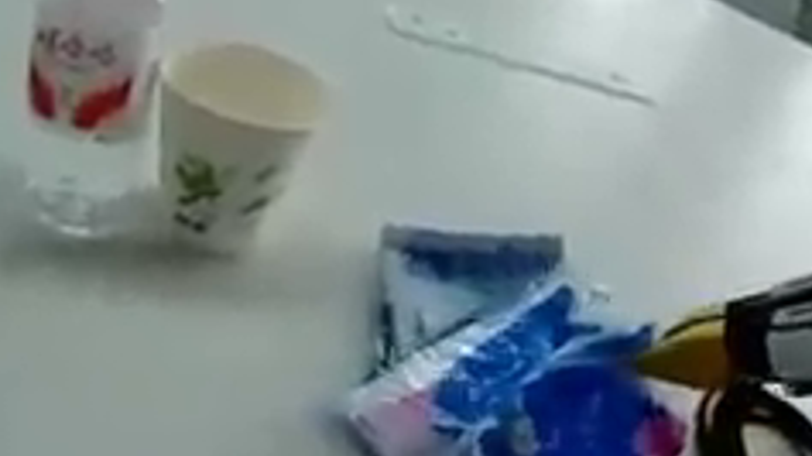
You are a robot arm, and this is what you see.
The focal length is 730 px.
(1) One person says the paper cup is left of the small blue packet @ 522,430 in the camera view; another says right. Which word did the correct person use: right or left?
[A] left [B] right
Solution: [A]
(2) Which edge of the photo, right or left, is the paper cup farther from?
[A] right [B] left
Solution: [A]
